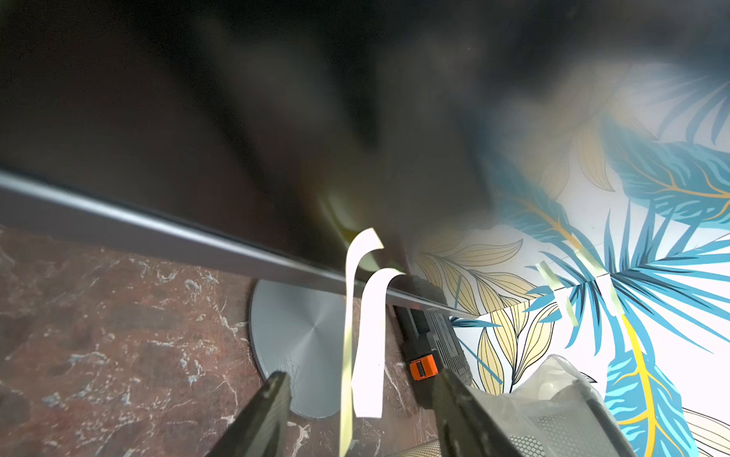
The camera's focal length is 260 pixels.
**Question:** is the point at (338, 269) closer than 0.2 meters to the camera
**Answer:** yes

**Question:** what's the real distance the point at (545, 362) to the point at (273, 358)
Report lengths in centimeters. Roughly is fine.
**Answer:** About 28 centimeters, straight-line.

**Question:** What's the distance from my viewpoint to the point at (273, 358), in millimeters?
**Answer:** Depth: 284 millimeters.

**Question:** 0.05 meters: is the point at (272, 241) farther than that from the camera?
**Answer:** yes

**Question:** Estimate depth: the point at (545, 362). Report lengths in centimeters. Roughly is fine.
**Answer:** The depth is 27 centimeters.

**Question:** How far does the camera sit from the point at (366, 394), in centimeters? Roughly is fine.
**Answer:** Maybe 13 centimeters.

